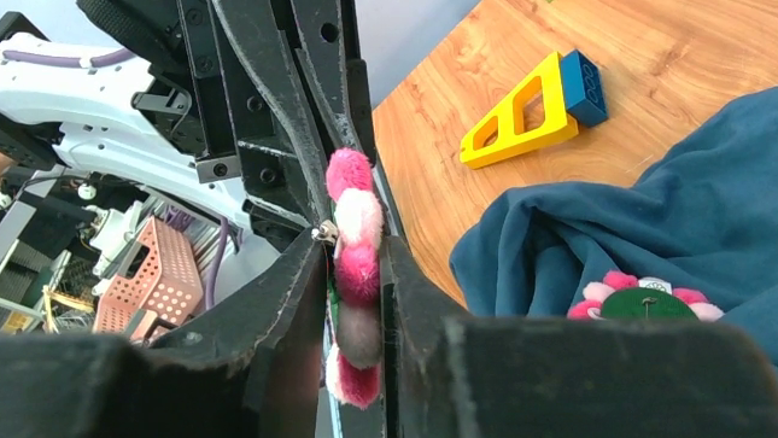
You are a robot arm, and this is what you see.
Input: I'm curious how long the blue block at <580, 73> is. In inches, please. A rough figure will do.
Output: 3 in
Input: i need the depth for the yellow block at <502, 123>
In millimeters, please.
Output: 489 mm
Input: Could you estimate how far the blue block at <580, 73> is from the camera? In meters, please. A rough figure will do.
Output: 0.43 m
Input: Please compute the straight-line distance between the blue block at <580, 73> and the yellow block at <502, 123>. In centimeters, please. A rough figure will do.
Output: 8 cm
